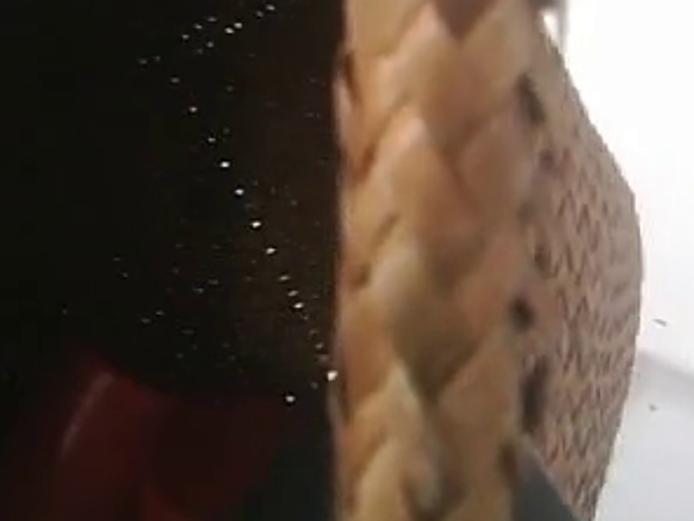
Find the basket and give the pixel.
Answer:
(425, 177)

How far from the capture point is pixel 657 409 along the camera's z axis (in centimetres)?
50.3

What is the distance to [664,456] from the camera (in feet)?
1.605

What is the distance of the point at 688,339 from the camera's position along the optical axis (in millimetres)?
526

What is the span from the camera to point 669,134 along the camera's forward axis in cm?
60.7

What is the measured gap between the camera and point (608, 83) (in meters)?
0.630

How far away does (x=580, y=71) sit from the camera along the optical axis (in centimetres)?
63.6
